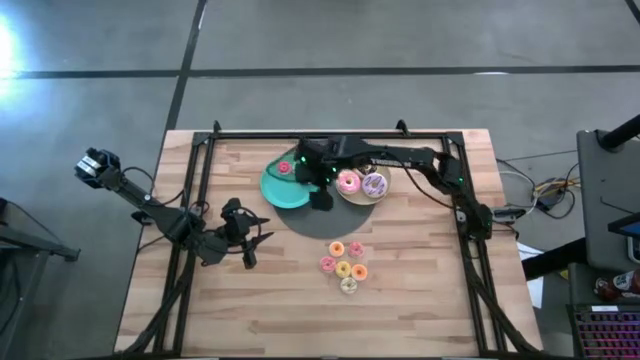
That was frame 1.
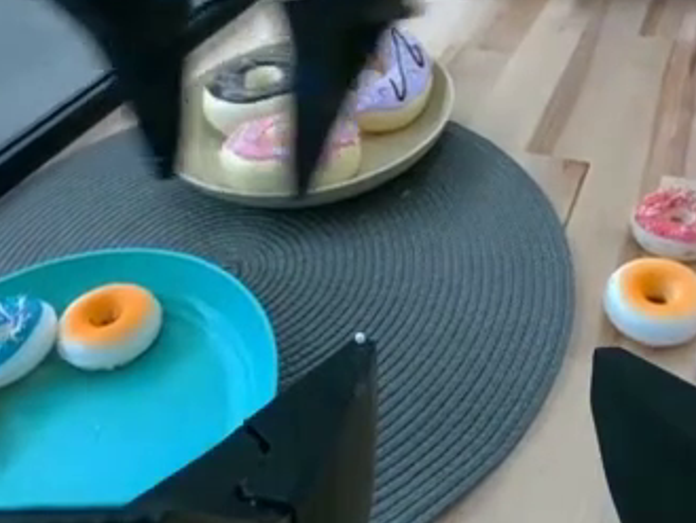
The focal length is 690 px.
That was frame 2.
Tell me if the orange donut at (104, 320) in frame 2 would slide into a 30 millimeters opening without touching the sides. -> no
